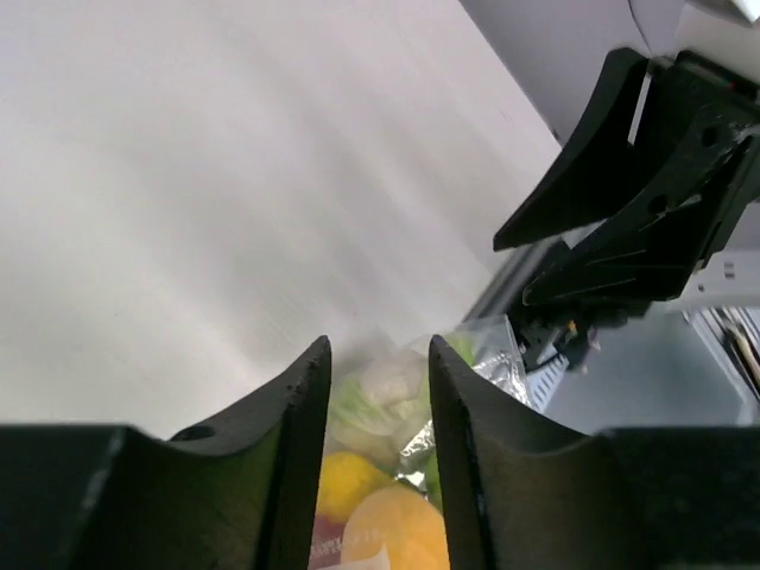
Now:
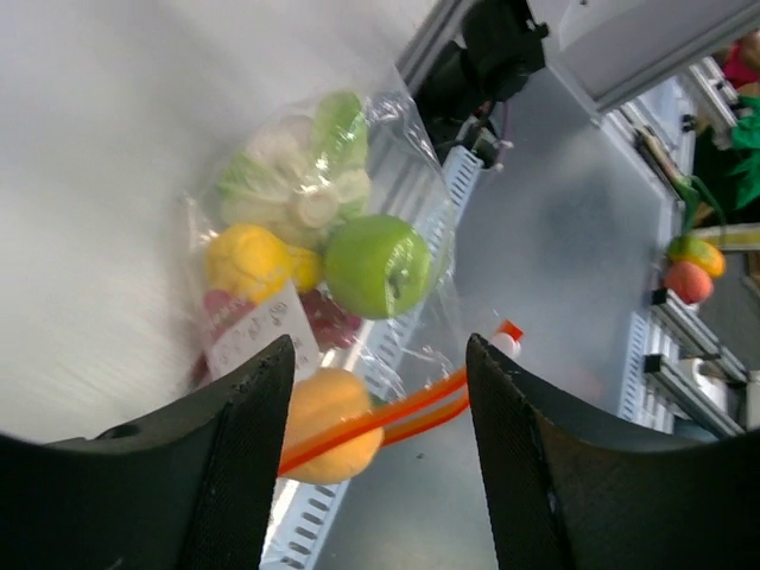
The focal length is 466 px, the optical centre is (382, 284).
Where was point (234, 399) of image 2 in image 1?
on the gripper
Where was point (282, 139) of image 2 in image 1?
[397, 386]
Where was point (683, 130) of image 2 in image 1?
out of view
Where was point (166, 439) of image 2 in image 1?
on the gripper
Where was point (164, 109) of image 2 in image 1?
[299, 310]
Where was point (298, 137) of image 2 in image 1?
[412, 387]
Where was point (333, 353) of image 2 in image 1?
hidden
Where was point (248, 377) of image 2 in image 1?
on the gripper
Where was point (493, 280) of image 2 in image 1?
hidden
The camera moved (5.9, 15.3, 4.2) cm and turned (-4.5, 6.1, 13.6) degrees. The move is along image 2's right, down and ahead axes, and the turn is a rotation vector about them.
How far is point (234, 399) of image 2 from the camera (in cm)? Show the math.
Same point in image 1: it moves with the camera, so can't triangulate
Depth: about 9.2 cm
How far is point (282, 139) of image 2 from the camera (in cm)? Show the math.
Same point in image 1: (397, 386)
Lens distortion: small
With the camera's turn undone = (397, 386) rotated by (4.5, -6.1, -13.6) degrees = (367, 348)
Shift in y = 348 - 139 = 209 px
Pixels from centre = 348 - 284 = 64 px
Depth = (focal length * move down - pixels from centre * move ahead) / shift = (466 * 15.3 - 64 * 4.2) / 209 = (7129.8 - 268.8) / 209 = 6861 / 209 = 32.8 cm
